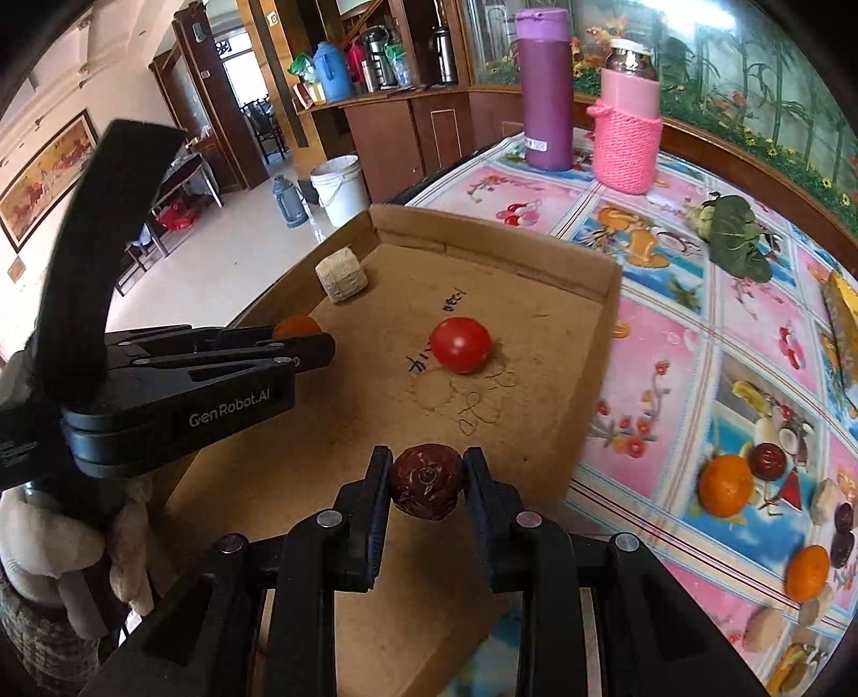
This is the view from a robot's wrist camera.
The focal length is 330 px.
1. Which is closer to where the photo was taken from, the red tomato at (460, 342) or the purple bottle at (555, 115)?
red tomato
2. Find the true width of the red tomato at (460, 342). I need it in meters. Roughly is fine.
0.03
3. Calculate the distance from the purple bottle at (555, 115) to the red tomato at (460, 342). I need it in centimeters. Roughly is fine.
33
